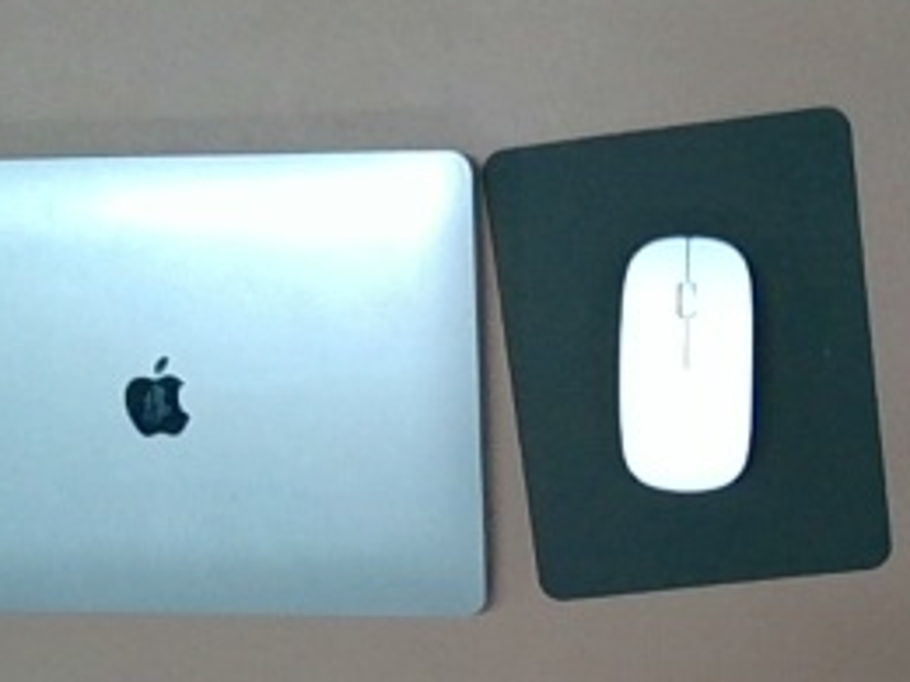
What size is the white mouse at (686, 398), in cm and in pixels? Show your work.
Real size: about 11.3 cm
Opposite edges: (686, 239), (686, 491)
Size in the image = 491 - 239 = 252 px
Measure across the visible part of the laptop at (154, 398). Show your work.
Real size: about 21.1 cm
Opposite edges: (150, 160), (158, 611)
Size in the image = sqrt((158 - 150)^2 + (611 - 160)^2) = 451 px
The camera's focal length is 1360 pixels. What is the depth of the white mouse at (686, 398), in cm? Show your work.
Depth = focal length * real size / size in the image = 1360 * 11.3 / 252 = 61.0 cm
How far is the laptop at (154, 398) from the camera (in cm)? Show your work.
Depth = focal length * real size / size in the image = 1360 * 21.1 / 451 = 63.6 cm
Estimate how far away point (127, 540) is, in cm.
64.2
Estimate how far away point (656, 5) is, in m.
0.592
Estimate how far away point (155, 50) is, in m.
0.608
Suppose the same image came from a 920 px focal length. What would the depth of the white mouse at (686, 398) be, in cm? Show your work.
Depth = focal length * real size / size in the image = 920 * 11.3 / 252 = 41.3 cm
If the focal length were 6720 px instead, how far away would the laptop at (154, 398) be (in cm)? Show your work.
Depth = focal length * real size / size in the image = 6720 * 21.1 / 451 = 314.4 cm
